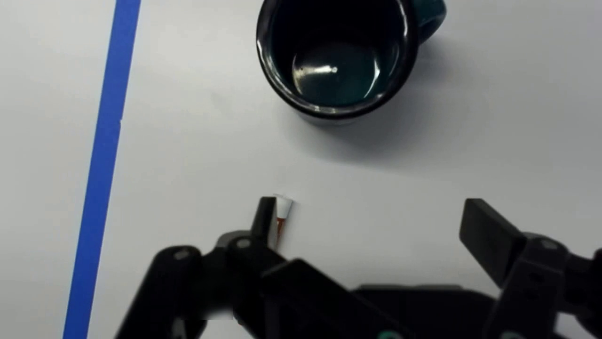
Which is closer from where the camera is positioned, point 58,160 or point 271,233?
point 271,233

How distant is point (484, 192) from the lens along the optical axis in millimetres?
305

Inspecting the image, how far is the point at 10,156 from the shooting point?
13.23 inches

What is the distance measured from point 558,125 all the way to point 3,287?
0.541 m

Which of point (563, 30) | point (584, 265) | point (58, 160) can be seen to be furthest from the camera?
point (58, 160)

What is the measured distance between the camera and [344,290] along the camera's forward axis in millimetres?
87

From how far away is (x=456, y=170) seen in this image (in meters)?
0.306

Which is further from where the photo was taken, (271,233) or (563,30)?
(563,30)

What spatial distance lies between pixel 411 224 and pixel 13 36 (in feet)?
1.360

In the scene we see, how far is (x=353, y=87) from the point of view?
29.5 centimetres

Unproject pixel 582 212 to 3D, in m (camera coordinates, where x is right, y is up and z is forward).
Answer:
(0.243, -0.036, 0.300)

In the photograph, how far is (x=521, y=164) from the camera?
0.991 feet

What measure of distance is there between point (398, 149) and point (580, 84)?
0.532 feet

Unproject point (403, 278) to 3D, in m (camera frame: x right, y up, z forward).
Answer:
(0.091, -0.098, 0.313)

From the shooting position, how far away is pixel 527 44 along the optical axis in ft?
0.976

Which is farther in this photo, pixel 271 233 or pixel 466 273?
pixel 466 273

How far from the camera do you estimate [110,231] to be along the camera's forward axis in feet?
1.090

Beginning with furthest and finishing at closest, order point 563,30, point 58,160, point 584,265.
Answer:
1. point 58,160
2. point 563,30
3. point 584,265

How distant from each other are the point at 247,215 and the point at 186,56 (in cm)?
15.8

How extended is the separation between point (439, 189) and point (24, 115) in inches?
15.64

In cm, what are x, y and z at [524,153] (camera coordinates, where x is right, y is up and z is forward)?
(19.3, 1.5, 30.1)

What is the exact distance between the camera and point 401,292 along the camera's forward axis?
9.5 cm

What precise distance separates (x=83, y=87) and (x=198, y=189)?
0.146m
